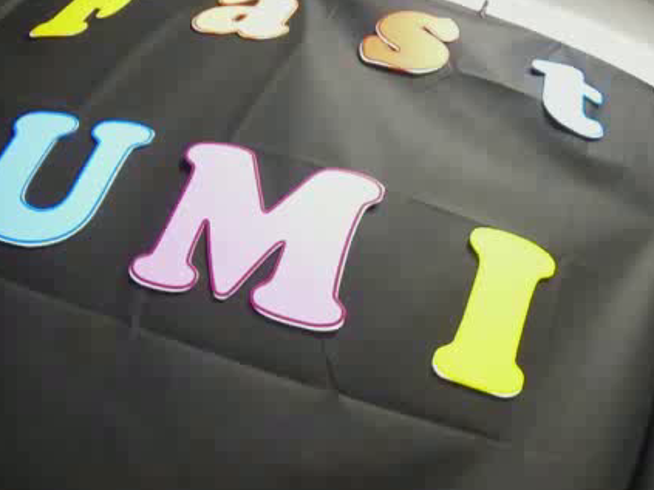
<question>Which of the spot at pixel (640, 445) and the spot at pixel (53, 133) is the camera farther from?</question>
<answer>That's the spot at pixel (53, 133).</answer>
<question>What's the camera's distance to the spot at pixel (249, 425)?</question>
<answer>It's roughly 69.7cm from the lens.</answer>
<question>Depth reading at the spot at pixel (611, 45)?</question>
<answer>Depth: 121.0cm.</answer>
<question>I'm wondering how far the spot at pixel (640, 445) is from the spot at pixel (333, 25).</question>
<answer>Roughly 120.1cm.</answer>
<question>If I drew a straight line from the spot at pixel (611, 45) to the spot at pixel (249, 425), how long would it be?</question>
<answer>Estimated: 143.8cm.</answer>
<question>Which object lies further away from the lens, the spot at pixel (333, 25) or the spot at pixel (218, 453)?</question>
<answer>the spot at pixel (333, 25)</answer>
